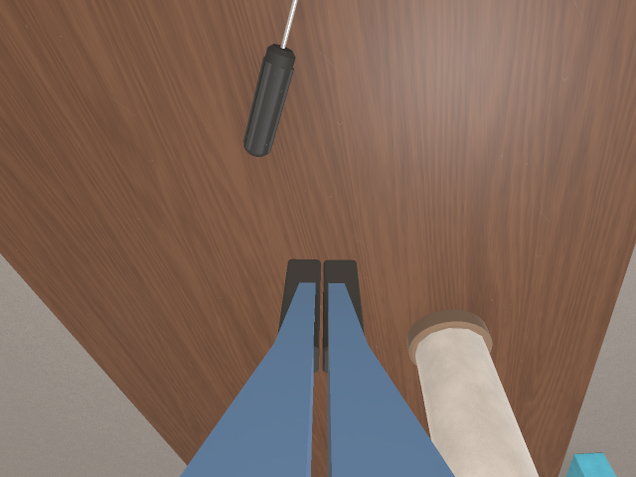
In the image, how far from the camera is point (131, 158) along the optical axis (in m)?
0.317

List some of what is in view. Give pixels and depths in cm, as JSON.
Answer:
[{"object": "screwdriver", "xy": [270, 94], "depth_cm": 26.1}]

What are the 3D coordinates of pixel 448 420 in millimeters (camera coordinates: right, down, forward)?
(111, 155, 318)

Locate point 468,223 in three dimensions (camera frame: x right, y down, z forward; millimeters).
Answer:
(137, -14, 339)

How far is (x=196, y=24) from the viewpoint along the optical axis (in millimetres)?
257

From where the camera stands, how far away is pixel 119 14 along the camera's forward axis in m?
0.255

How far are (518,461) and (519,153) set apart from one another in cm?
23.5

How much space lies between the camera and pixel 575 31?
24.9cm

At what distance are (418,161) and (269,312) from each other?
0.751 ft

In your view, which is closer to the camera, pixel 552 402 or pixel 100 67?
pixel 100 67

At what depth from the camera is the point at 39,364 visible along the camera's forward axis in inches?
67.75

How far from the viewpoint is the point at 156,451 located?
217.1 centimetres

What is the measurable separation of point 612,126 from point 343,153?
0.672 feet

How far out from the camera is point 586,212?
12.90 inches

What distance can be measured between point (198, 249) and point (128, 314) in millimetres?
138

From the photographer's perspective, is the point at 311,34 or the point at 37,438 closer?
the point at 311,34

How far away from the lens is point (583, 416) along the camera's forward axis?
5.826 ft

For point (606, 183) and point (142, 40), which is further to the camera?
point (606, 183)
